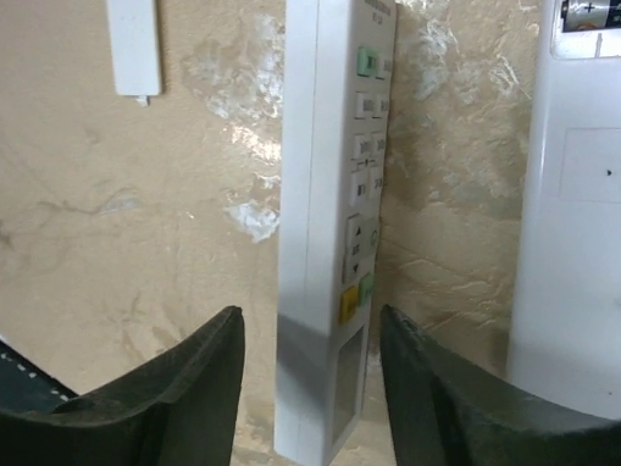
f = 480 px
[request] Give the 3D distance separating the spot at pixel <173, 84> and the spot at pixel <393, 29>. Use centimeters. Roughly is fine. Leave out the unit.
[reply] 9
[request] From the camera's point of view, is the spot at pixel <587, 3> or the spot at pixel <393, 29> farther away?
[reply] spot at pixel <393, 29>
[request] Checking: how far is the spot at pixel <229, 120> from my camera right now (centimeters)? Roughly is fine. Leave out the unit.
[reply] 18
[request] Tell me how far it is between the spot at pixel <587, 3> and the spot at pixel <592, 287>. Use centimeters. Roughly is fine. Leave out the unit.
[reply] 7
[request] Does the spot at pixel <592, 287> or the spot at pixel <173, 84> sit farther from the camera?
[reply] spot at pixel <173, 84>
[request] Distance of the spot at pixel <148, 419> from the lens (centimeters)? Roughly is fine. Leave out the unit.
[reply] 7
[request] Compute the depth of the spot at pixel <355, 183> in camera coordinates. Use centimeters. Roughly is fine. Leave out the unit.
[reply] 13
